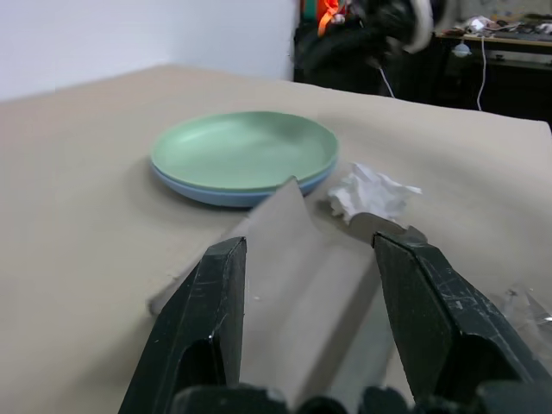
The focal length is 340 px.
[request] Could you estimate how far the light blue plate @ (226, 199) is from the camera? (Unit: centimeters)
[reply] 29.1
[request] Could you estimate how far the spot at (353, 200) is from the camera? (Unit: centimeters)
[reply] 28.5
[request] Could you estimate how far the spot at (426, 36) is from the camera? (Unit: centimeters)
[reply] 29.3
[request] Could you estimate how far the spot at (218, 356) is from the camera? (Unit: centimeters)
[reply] 6.3
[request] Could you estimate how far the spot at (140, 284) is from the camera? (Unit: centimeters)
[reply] 23.3
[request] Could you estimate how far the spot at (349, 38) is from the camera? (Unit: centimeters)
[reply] 30.1
